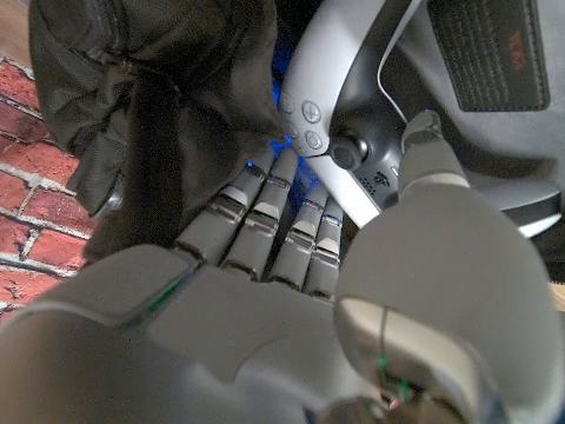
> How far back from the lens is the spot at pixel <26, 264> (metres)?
0.535 m
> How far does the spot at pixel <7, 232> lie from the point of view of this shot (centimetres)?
53.4 cm
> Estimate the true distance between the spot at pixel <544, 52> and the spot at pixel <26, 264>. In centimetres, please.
73.0 cm
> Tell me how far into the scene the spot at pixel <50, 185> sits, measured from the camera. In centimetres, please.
56.2 cm
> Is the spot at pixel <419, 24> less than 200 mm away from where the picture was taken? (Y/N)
Y
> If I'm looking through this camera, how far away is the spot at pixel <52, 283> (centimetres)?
54.7 cm
